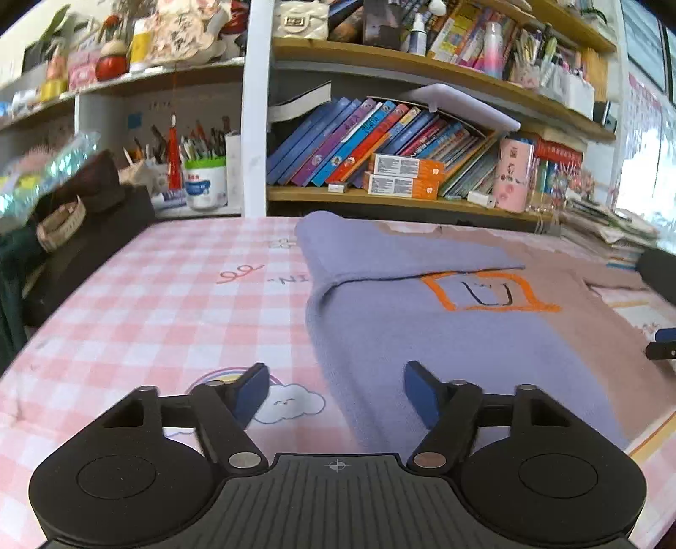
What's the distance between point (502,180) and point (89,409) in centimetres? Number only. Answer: 77.1
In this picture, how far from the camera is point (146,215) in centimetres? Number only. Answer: 49.5
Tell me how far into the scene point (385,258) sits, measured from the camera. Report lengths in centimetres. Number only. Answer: 36.0
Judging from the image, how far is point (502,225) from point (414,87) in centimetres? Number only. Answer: 38.4
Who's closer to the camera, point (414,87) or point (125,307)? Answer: point (125,307)
